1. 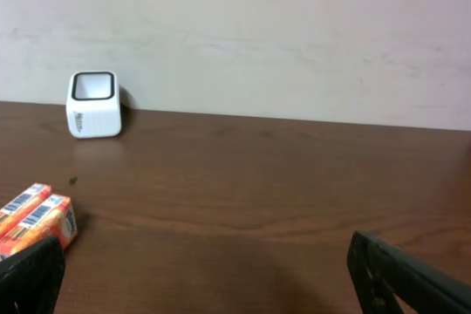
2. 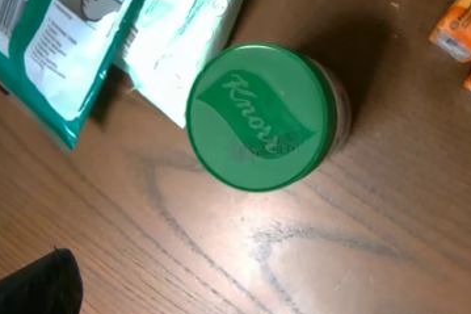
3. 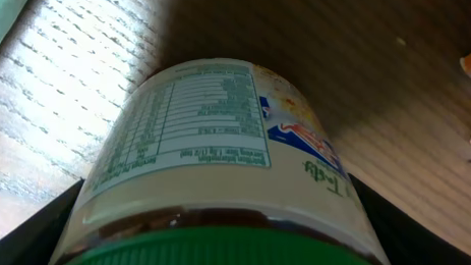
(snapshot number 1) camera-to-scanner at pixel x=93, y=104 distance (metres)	0.476
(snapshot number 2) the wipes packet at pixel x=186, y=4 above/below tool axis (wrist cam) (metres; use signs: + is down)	-0.031
